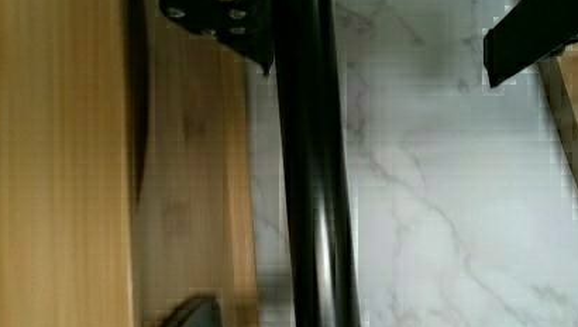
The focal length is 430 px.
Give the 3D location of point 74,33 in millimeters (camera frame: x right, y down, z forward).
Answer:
(-57, -35, 116)

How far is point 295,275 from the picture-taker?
14.5 centimetres

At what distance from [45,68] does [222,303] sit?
0.115 metres

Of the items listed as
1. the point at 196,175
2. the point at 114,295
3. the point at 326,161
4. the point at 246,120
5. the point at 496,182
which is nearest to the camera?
the point at 114,295

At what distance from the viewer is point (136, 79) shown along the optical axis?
12.5cm

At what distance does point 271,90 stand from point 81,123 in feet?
0.444

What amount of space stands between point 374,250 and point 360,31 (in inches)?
4.55

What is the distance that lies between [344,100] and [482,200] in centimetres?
8.6

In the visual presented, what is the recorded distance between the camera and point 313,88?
145mm

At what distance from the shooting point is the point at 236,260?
0.211 meters

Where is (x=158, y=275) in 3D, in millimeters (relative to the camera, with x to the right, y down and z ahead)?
(-40, 34, 134)

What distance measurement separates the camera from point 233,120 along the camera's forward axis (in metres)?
0.217

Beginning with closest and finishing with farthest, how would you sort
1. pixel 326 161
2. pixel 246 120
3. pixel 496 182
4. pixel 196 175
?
pixel 326 161 → pixel 196 175 → pixel 496 182 → pixel 246 120

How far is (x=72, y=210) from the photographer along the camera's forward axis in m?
0.112

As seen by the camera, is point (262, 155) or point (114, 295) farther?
point (262, 155)

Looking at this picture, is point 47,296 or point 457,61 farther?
point 457,61

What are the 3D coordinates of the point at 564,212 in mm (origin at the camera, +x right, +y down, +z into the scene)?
(133, 24, 211)

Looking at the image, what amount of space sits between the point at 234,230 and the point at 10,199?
0.109 metres

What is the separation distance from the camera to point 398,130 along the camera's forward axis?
8.90 inches

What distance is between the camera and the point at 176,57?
0.164m

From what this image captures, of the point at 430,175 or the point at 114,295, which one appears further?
the point at 430,175

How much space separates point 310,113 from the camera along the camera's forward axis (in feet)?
0.474

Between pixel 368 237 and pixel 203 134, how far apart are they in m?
0.102
